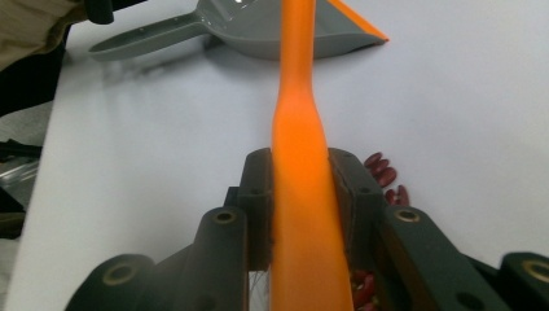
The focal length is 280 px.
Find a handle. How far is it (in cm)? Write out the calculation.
Location: (144, 40)
Opposite edges: (92, 57), (201, 21)
Size in pixels = sqrt((201 - 92)^2 + (57 - 21)^2) = 115 px
Actual size ≈ 10.1 cm
Depth = focal length * actual size / size in pixels = 280 * 10.1 / 115 = 24.6 cm
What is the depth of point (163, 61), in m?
0.294
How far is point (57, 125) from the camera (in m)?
0.256
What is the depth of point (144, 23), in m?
0.362
